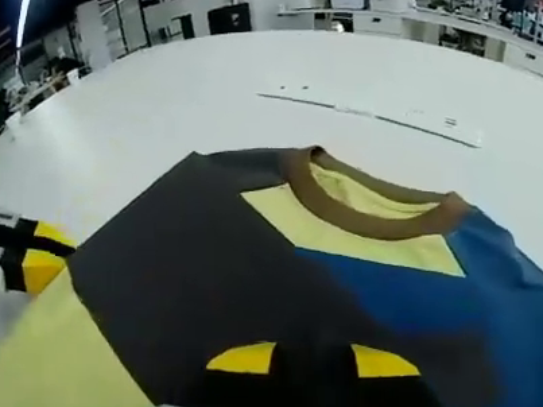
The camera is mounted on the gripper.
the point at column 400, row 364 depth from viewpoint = 82mm
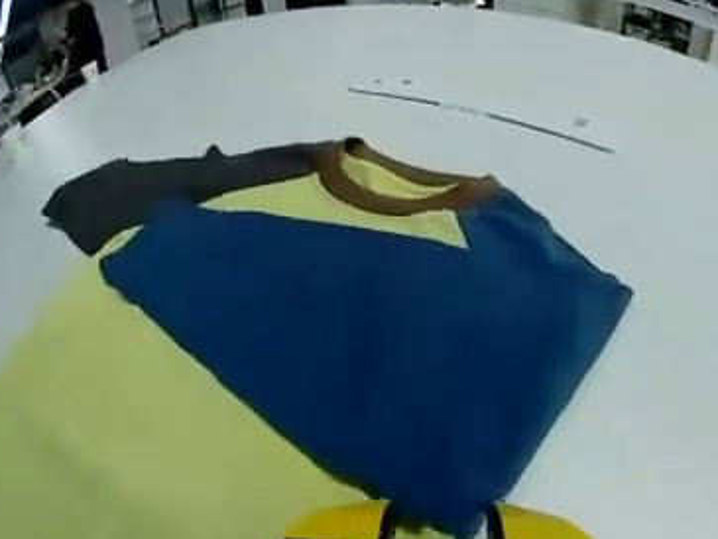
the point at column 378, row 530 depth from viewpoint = 85mm
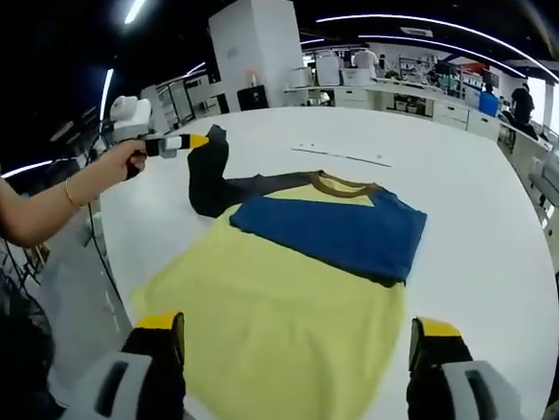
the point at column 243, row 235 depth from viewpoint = 326mm
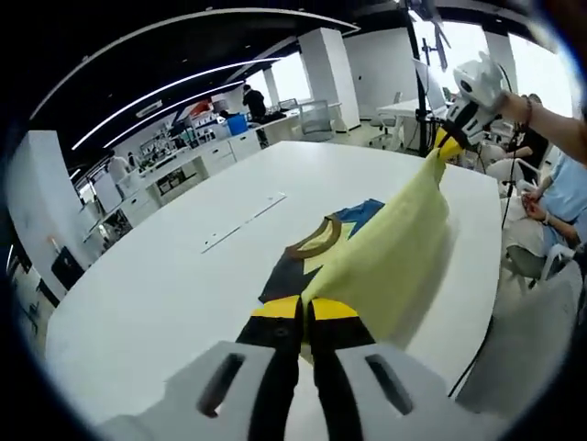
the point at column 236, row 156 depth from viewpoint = 2327mm
